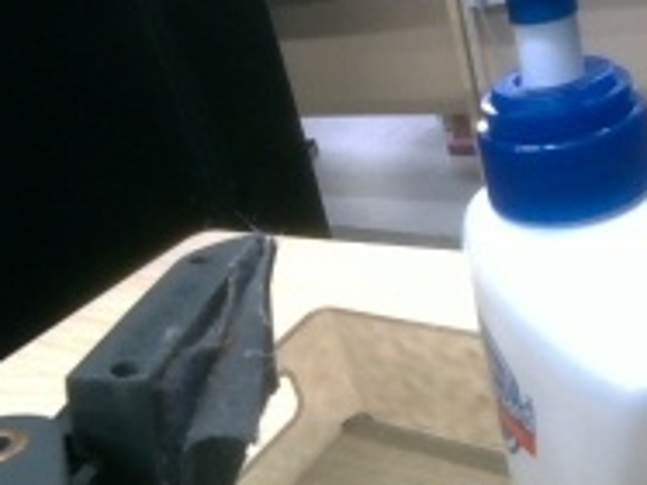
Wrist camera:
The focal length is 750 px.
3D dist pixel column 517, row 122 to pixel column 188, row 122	150.5 cm
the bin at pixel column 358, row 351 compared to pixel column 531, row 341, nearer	pixel column 531, row 341
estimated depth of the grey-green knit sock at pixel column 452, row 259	no grey-green knit sock in view
